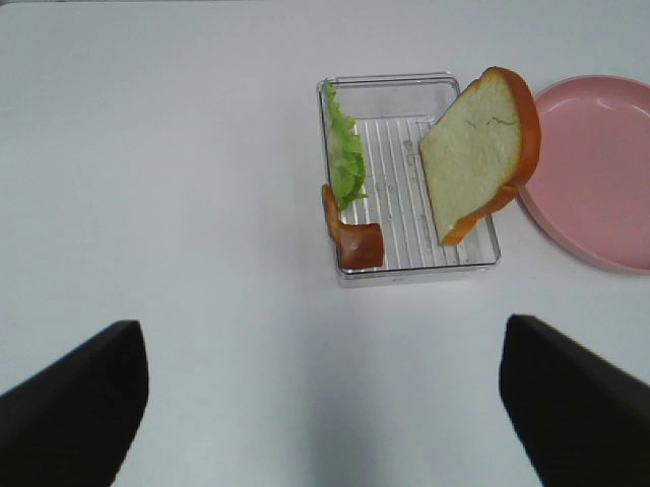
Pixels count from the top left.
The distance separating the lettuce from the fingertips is 29.5 cm.
